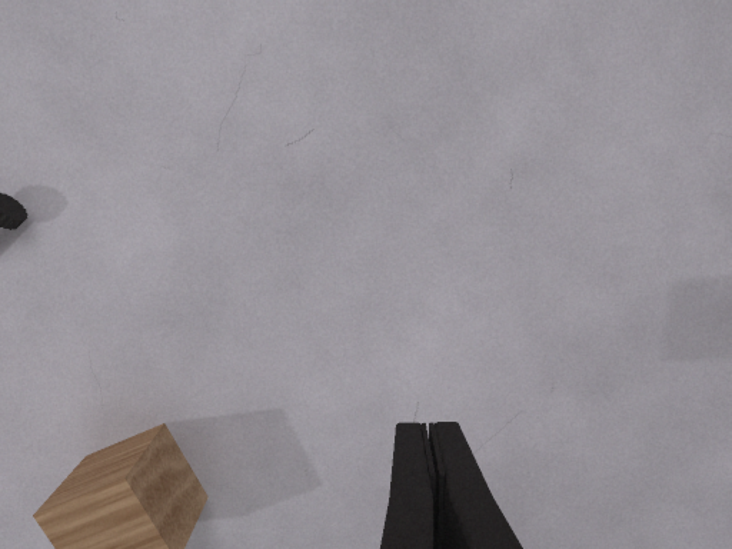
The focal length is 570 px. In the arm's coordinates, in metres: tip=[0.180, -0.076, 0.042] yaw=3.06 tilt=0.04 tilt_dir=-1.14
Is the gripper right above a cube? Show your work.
Cube: pixel (126, 498)
Where the gripper would land: (411, 359)
Gap right in the image ≈ -0.072 m
Gap up in the image ≈ -0.024 m
Image right, in the arm's axes = (cos(yaw), sin(yaw)) = (cos(3.06), sin(3.06)) = (-0.997, 0.082)
Image up, in the arm's axes = (-sin(yaw), cos(yaw)) = (-0.082, -0.997)
Move = gap right × image right + gap up × image up = -0.072 × (-0.997, 0.082) + (-0.024) × (-0.082, -0.997) = (0.074, 0.018) m
Goal = tip + move = (0.180, -0.076) + (0.074, 0.018) = (0.254, -0.058) m
Length of the move = √(0.074² + 0.018²) = 0.076 m
Lined up (within 0.02 m)? 0.076 ≥ 0.02, so no
